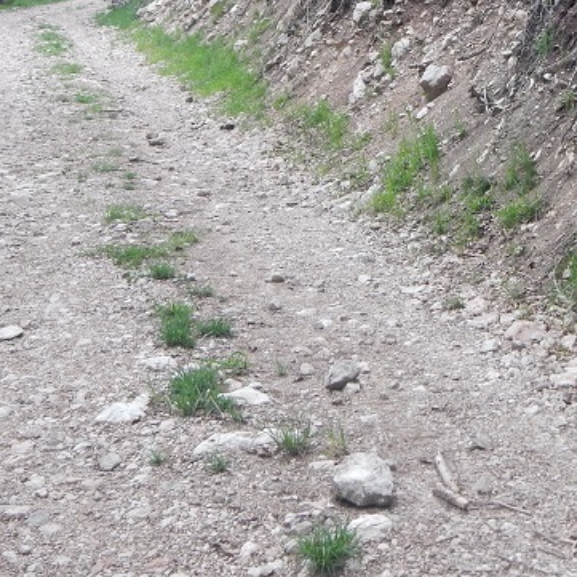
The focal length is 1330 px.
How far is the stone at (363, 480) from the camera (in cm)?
375.0
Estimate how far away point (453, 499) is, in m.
3.776
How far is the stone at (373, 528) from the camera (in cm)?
355.0
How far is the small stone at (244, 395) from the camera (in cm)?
452.0
